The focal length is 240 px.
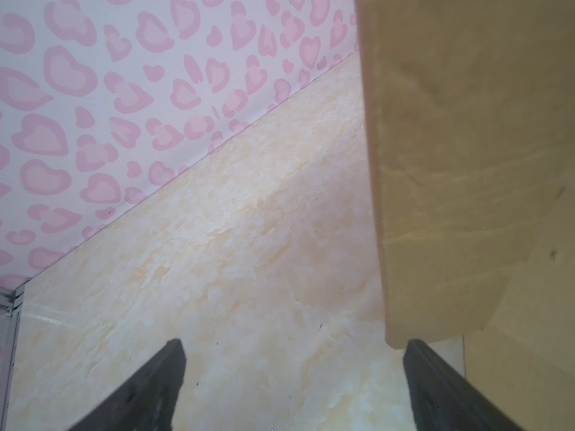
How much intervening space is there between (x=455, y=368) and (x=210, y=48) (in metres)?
0.66

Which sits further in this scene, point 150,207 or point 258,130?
point 258,130

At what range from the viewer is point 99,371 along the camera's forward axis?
0.36 metres

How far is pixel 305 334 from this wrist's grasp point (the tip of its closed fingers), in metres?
0.23

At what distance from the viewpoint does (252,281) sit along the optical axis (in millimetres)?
372

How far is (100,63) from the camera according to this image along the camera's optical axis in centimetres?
44.9

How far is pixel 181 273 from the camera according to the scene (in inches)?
16.62

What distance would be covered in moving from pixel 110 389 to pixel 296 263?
305mm

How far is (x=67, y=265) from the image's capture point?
0.52m

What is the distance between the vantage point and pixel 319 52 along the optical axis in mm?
674

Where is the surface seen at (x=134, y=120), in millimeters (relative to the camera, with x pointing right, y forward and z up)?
(-322, 519, 188)

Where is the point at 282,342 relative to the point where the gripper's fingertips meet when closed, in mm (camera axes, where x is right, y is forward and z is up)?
(-8, 216, -102)

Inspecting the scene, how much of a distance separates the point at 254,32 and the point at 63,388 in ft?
2.34

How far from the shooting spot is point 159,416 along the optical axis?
0.08 meters

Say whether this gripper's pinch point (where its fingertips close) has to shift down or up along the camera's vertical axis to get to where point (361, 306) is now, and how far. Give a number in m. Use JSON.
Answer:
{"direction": "down", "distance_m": 0.058}

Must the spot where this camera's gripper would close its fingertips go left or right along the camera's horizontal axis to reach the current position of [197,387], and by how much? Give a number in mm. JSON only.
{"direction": "left", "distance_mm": 116}

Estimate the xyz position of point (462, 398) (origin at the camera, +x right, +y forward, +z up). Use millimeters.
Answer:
(47, 63, -46)

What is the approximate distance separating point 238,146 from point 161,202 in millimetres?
213

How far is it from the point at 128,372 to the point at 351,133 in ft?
1.76

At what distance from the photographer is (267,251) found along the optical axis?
396 mm

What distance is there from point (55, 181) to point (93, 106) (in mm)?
163

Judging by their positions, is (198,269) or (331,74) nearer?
(198,269)

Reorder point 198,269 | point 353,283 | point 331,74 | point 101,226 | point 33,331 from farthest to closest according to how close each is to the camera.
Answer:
1. point 331,74
2. point 101,226
3. point 33,331
4. point 198,269
5. point 353,283

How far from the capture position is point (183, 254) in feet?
1.46

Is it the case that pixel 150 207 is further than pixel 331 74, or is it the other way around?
pixel 331 74

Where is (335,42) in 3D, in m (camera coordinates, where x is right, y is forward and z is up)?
(0.139, 0.688, 0.463)

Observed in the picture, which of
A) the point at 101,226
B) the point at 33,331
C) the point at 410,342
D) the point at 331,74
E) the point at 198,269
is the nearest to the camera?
the point at 410,342
